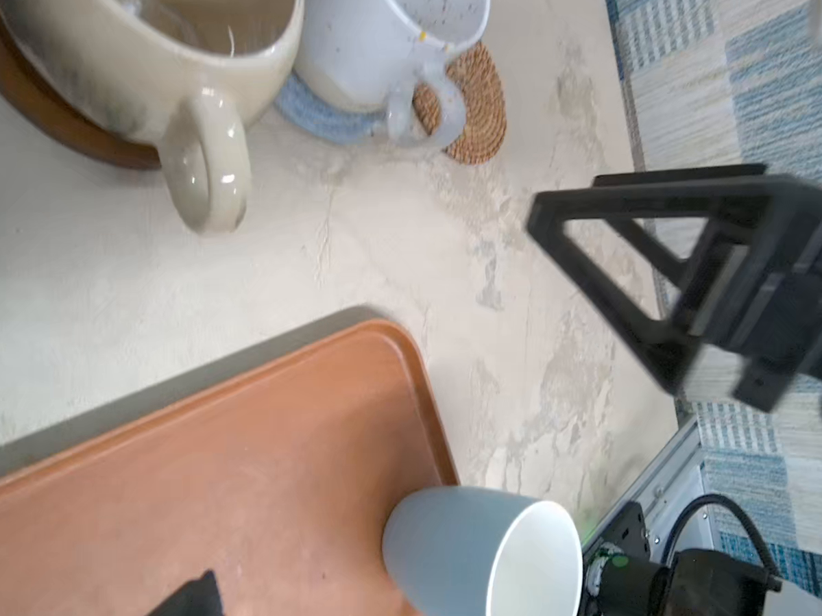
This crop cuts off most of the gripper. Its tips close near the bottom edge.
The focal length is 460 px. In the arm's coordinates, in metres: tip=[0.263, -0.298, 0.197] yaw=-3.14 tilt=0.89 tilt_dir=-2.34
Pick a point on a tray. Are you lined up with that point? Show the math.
Tray: pixel (254, 484)
Spot straight below the gripper: (194, 491)
Offset right in the picture ≈ 0.029 m
Offset up in the picture ≈ 0.000 m
Picture right, in the arm's axes = (cos(yaw), sin(yaw)) = (cos(-3.14), sin(-3.14)) = (-1.000, -0.002)
Picture up, in the arm's axes = (-sin(yaw), cos(yaw)) = (0.002, -1.000)
Move = offset right × picture right + offset up × picture up = 0.029 × (-1.000, -0.002) + 0.000 × (0.002, -1.000) = (-0.029, 0.000) m
Goal = tip + move = (0.263, -0.298) + (-0.029, 0.000) = (0.234, -0.298) m
Length of the move = √((-0.029)² + 0.000²) = 0.029 m
Lined up (within 0.02 m)? 0.029 ≥ 0.02, so no
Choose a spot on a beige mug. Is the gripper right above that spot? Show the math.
Beige mug: pixel (158, 35)
Spot straight below the gripper: (194, 491)
Offset right in the picture ≈ -0.044 m
Offset up in the picture ≈ 0.149 m
Picture right, in the arm's axes = (cos(yaw), sin(yaw)) = (cos(-3.14), sin(-3.14)) = (-1.000, -0.002)
Picture up, in the arm's axes = (-sin(yaw), cos(yaw)) = (0.002, -1.000)
Move = offset right × picture right + offset up × picture up = -0.044 × (-1.000, -0.002) + 0.149 × (0.002, -1.000) = (0.044, -0.149) m
Goal = tip + move = (0.263, -0.298) + (0.044, -0.149) = (0.307, -0.447) m
Length of the move = √(0.044² + (-0.149)²) = 0.155 m
Lined up (within 0.02 m)? 0.155 ≥ 0.02, so no
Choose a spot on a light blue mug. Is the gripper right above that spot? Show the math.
Light blue mug: pixel (482, 552)
Spot straight below the gripper: (194, 491)
Offset right in the picture ≈ 0.110 m
Offset up in the picture ≈ -0.029 m
Picture right, in the arm's axes = (cos(yaw), sin(yaw)) = (cos(-3.14), sin(-3.14)) = (-1.000, -0.002)
Picture up, in the arm's axes = (-sin(yaw), cos(yaw)) = (0.002, -1.000)
Move = offset right × picture right + offset up × picture up = 0.110 × (-1.000, -0.002) + (-0.029) × (0.002, -1.000) = (-0.110, 0.029) m
Goal = tip + move = (0.263, -0.298) + (-0.110, 0.029) = (0.153, -0.269) m
Length of the move = √((-0.110)² + 0.029²) = 0.114 m
Lined up (within 0.02 m)? 0.114 ≥ 0.02, so no
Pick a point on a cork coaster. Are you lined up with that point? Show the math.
Cork coaster: pixel (474, 72)
Spot straight below the gripper: (194, 491)
Offset right in the picture ≈ 0.189 m
Offset up in the picture ≈ 0.295 m
Picture right, in the arm's axes = (cos(yaw), sin(yaw)) = (cos(-3.14), sin(-3.14)) = (-1.000, -0.002)
Picture up, in the arm's axes = (-sin(yaw), cos(yaw)) = (0.002, -1.000)
Move = offset right × picture right + offset up × picture up = 0.189 × (-1.000, -0.002) + 0.295 × (0.002, -1.000) = (-0.188, -0.295) m
Goal = tip + move = (0.263, -0.298) + (-0.188, -0.295) = (0.075, -0.593) m
Length of the move = √((-0.188)² + (-0.295)²) = 0.350 m
Lined up (within 0.02 m)? 0.350 ≥ 0.02, so no
